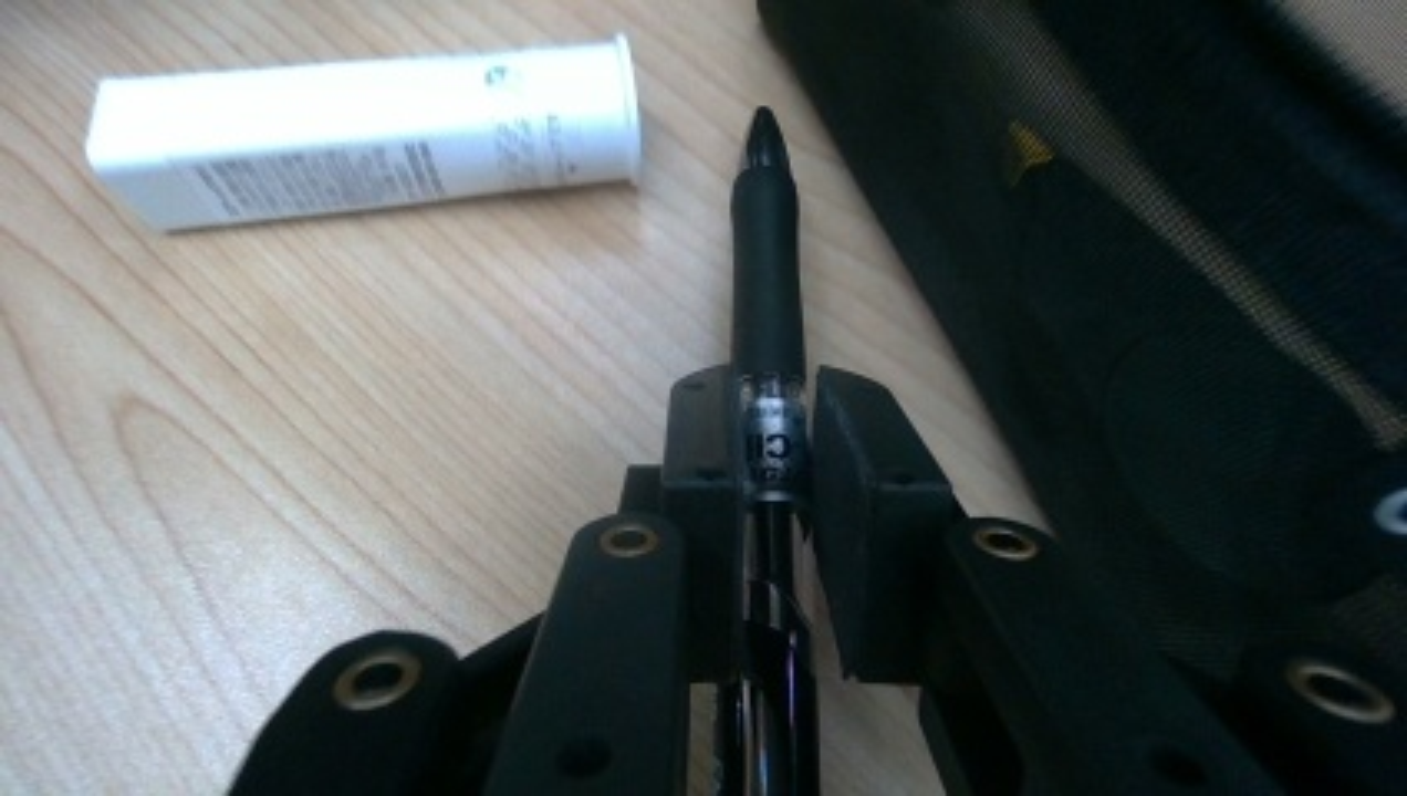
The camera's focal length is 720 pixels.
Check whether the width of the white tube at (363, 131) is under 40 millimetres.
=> Yes
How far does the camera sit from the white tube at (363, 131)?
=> 120 millimetres
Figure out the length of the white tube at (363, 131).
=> 88 millimetres
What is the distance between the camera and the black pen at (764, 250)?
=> 113 millimetres
